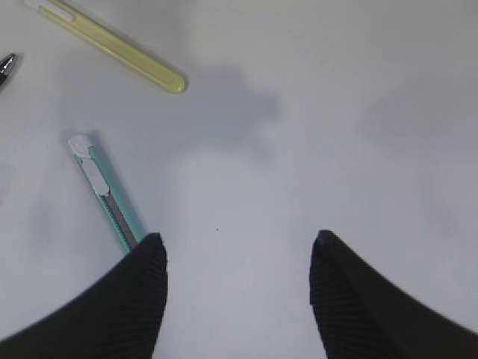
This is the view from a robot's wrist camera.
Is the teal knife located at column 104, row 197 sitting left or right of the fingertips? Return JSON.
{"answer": "left"}
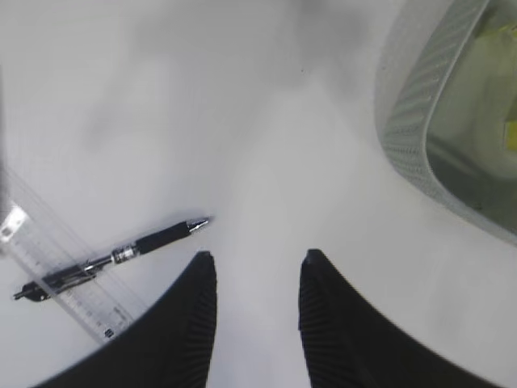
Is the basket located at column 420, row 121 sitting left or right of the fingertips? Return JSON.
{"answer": "right"}
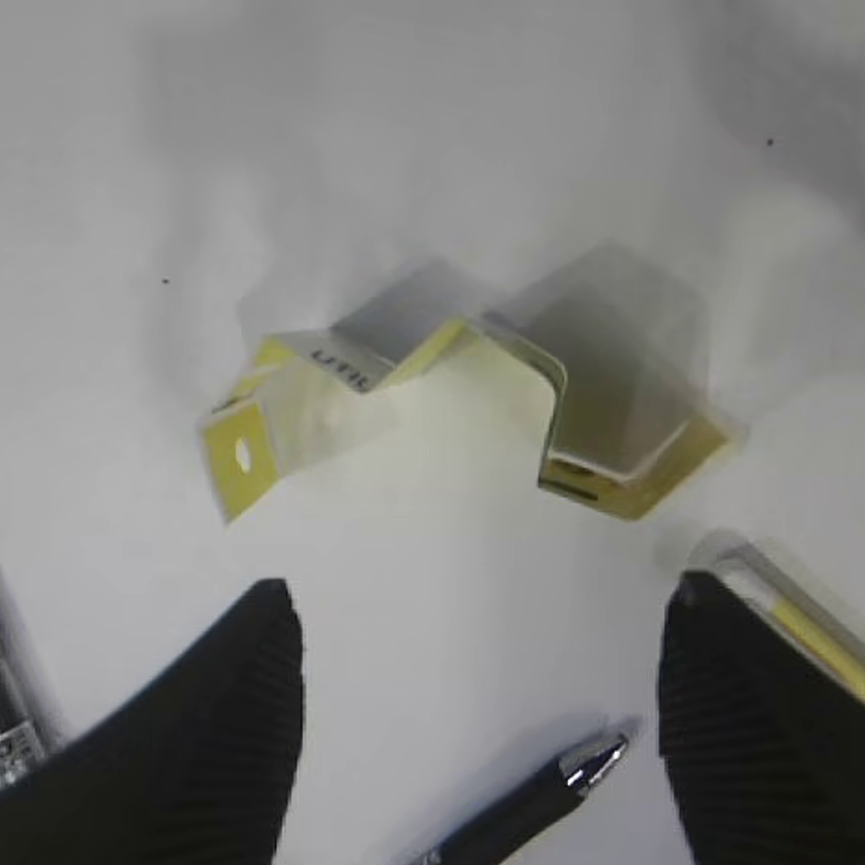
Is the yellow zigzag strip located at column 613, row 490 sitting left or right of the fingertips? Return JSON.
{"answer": "right"}
